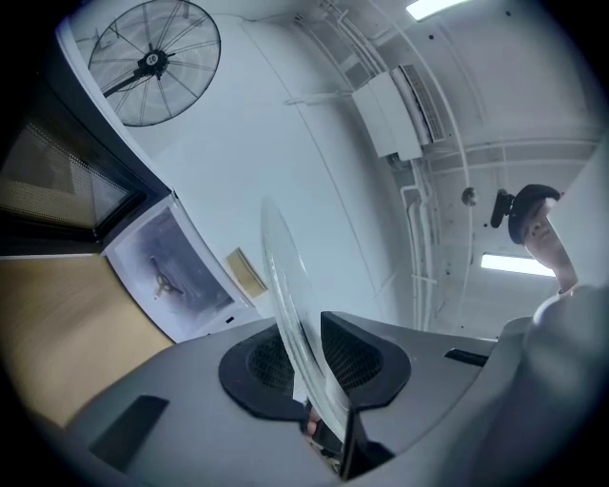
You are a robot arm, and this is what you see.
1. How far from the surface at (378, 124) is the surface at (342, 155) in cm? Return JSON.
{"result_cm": 59}
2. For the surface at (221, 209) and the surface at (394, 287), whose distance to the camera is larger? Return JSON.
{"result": "surface at (394, 287)"}
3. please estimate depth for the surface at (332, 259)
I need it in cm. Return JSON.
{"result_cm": 149}
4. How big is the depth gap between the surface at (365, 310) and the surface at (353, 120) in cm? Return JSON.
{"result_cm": 39}
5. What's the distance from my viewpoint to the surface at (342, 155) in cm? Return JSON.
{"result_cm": 146}
